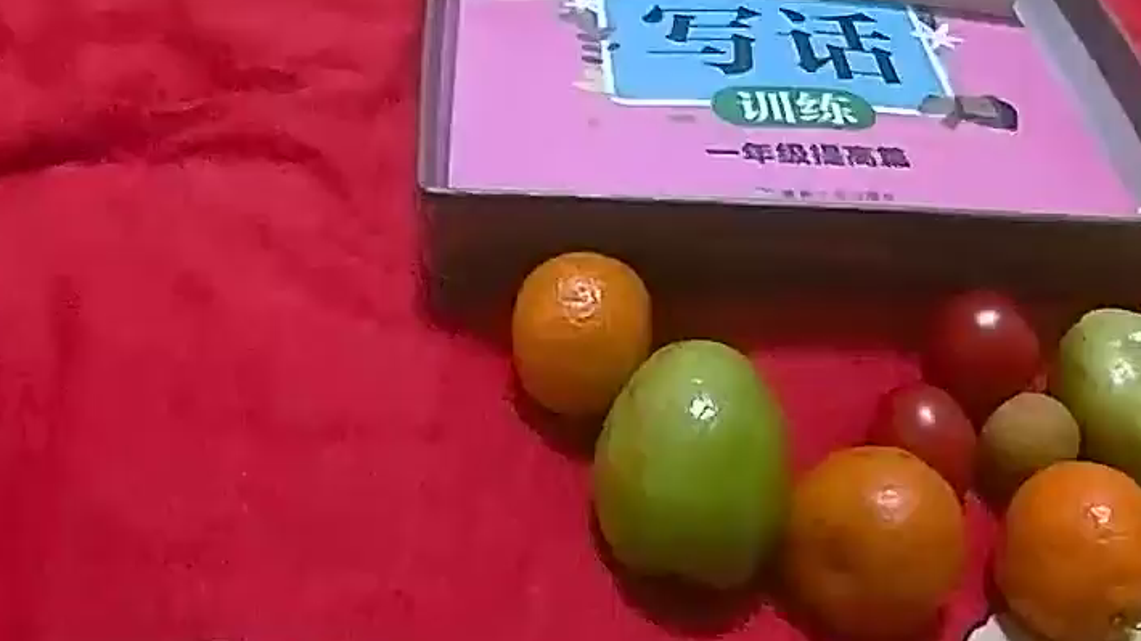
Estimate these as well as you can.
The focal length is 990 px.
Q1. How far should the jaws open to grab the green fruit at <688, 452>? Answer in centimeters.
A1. Approximately 4.1 cm.

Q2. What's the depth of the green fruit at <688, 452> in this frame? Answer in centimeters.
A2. Its depth is about 20.1 cm.

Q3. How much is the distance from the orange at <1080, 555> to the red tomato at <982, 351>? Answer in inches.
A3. I'd say 2.4 in.

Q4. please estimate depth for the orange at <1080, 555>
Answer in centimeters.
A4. 19.9 cm.

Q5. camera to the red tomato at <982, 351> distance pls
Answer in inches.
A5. Approximately 9.2 in.

